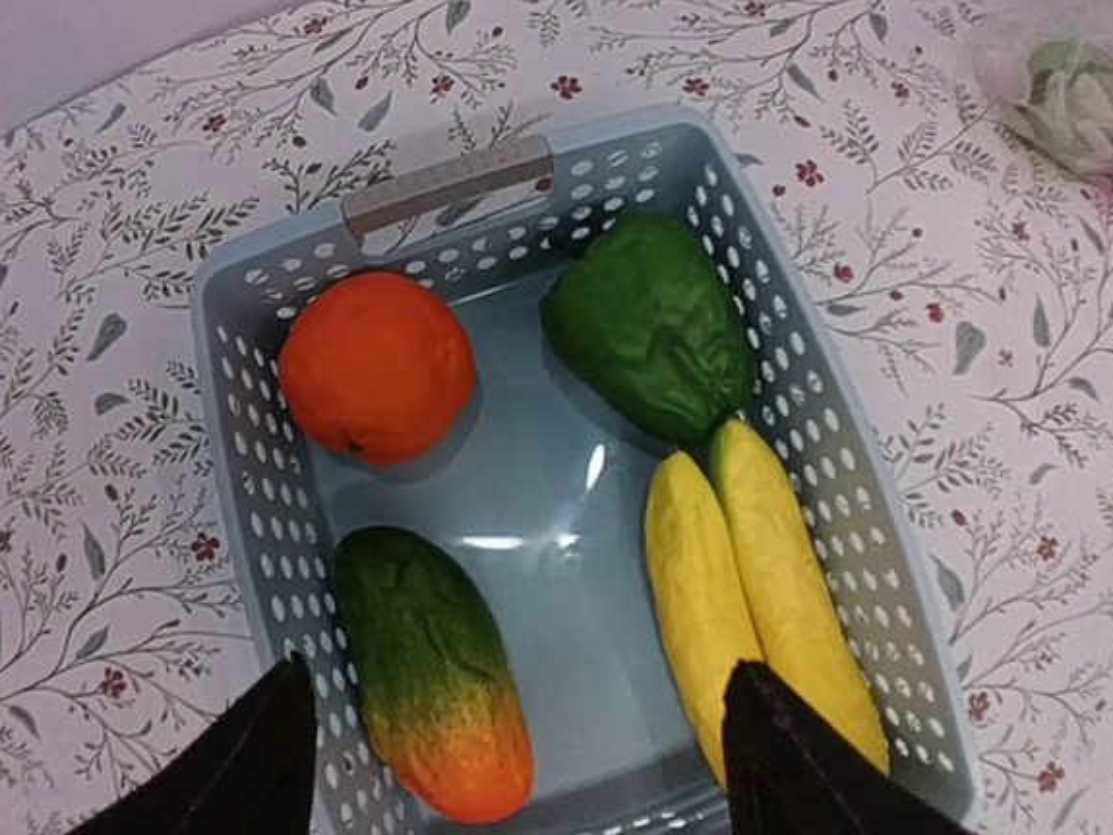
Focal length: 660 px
(1) Can you tell how far the orange is from the camera, in centimetres? Round it. Return JSON.
Solution: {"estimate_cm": 23}
(2) What's the actual width across the orange, in centimetres? Round it. Return JSON.
Solution: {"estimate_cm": 7}
